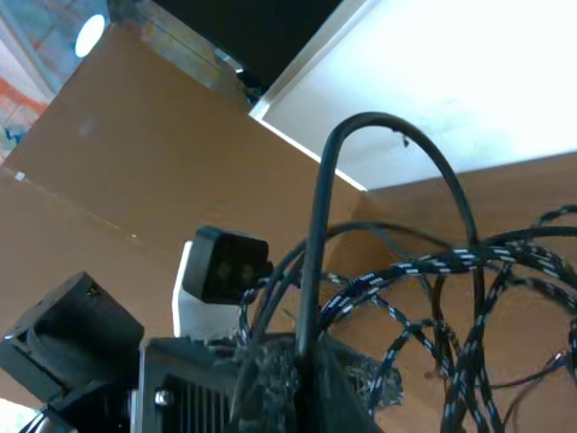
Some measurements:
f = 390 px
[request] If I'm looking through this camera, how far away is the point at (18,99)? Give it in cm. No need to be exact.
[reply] 219
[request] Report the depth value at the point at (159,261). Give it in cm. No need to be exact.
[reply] 92
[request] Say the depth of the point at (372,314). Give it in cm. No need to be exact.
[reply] 78
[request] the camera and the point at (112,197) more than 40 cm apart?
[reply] Yes.
